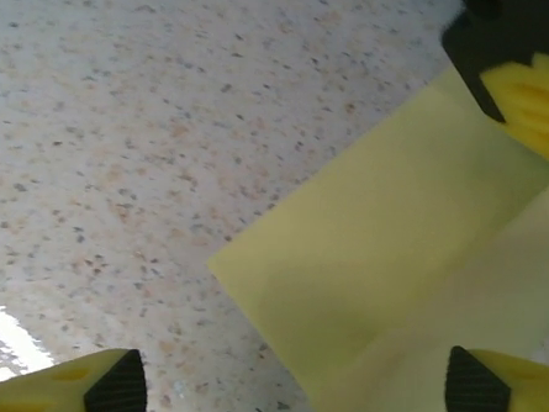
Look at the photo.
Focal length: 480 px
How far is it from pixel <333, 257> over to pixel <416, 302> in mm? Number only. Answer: 32
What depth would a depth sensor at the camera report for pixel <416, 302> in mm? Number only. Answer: 166
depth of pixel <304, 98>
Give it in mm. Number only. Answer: 183
